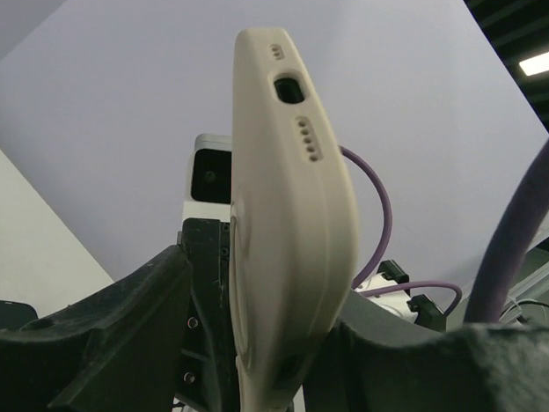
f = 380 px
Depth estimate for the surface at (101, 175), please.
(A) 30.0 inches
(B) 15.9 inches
A

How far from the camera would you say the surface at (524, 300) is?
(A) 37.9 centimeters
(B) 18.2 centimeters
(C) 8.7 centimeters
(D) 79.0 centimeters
D

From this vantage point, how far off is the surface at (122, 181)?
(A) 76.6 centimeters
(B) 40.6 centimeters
A

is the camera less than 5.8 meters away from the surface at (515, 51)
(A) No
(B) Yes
B

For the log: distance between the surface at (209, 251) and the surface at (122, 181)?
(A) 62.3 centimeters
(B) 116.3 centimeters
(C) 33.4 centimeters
A

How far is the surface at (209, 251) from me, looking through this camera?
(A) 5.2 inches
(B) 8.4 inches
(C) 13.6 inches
B

